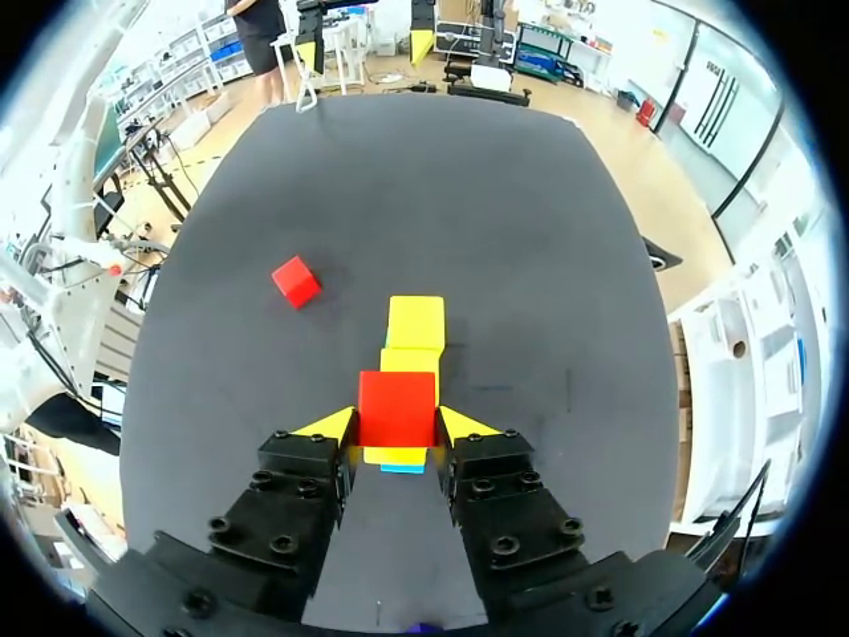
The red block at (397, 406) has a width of 3.2 cm.
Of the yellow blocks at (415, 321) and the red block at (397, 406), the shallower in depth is the red block.
